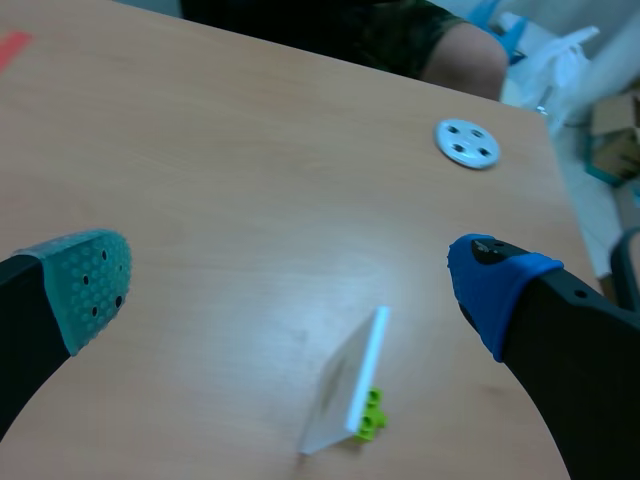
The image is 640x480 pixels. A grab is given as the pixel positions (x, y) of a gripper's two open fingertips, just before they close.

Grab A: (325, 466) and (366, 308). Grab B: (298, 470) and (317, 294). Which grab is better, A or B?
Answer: A

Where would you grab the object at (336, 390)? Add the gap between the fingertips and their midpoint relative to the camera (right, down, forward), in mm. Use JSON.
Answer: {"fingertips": [[324, 371], [377, 389]], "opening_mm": 29, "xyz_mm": [12, 72, 198]}

